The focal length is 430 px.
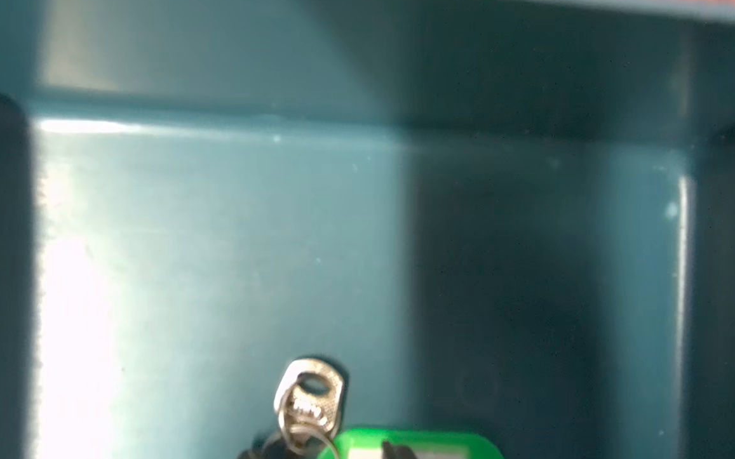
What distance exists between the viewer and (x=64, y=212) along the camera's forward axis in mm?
100

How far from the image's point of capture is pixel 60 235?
0.328 feet

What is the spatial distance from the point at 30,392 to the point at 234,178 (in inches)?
3.02

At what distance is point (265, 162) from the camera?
11.9cm

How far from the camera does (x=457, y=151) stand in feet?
0.45

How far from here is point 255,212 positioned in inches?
4.63

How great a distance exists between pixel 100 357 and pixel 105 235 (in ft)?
0.10

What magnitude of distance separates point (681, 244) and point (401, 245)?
0.10m

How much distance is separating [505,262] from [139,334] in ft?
0.37

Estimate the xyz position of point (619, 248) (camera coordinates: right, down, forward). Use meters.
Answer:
(0.084, 0.006, 0.161)

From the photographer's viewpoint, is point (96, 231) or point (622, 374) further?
point (622, 374)

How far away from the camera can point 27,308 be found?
0.10m

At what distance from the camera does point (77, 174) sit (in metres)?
0.10

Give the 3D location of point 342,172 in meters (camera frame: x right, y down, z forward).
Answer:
(-0.008, -0.016, 0.126)

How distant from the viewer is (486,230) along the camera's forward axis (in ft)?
0.47

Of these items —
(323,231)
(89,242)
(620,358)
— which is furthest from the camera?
(620,358)

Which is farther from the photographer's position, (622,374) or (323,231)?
(622,374)

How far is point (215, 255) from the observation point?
0.376 feet

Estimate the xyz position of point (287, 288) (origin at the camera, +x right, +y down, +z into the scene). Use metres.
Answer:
(-0.024, 0.016, 0.123)

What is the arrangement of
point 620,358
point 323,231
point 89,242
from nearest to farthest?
point 89,242, point 323,231, point 620,358

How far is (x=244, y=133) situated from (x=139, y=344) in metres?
0.06

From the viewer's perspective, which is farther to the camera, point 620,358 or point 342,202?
point 620,358
